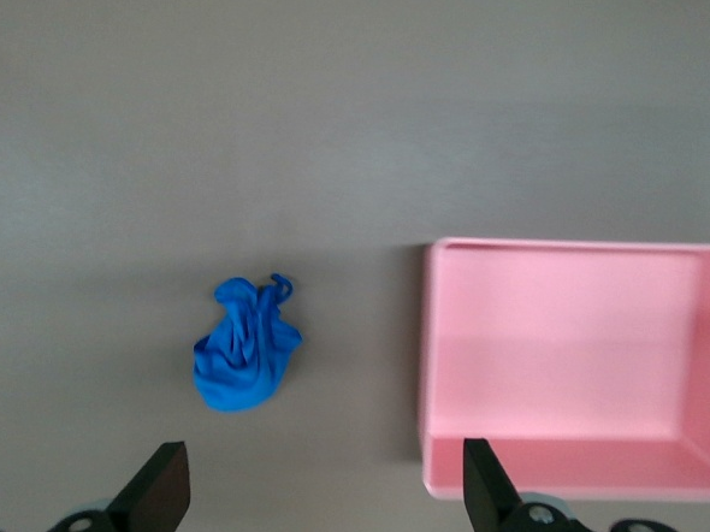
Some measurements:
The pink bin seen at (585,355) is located forty-four centimetres from the end effector's fingertips.
